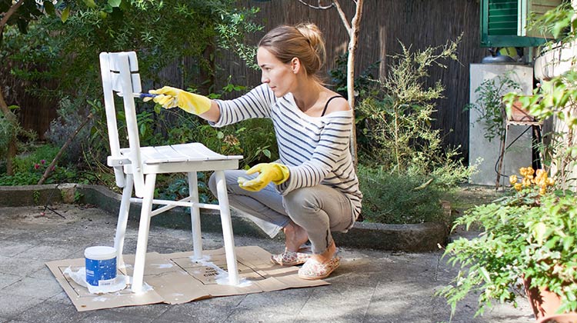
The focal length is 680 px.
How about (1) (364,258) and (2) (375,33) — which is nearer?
(1) (364,258)

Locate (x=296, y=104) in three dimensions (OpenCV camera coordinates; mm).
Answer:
(37, -258, 3117)

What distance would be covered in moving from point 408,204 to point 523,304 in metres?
1.08

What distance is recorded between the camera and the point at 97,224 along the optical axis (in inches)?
161

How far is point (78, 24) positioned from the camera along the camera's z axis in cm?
430

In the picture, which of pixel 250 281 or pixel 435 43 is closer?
pixel 250 281

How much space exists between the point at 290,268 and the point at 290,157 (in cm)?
54

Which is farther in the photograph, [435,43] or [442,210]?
[435,43]

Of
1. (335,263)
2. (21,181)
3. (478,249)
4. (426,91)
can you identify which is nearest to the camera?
(478,249)

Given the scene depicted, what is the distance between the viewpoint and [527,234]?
1982 millimetres

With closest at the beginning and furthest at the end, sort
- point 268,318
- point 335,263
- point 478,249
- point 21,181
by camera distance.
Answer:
point 478,249 → point 268,318 → point 335,263 → point 21,181

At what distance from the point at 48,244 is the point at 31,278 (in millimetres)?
615

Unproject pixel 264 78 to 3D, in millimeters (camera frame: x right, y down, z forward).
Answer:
(-106, -362, 2992)

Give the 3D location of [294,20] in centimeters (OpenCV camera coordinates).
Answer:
(5, -122, 591)

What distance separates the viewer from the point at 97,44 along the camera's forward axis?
4531mm

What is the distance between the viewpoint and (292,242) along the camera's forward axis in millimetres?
3320

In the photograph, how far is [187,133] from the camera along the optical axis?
458 cm

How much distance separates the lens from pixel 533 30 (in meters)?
3.81

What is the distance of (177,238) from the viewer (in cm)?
382

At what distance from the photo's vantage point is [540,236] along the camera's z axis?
179cm

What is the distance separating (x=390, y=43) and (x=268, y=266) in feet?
10.3

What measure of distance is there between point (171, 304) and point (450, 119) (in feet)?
12.1

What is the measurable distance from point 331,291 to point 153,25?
236 cm
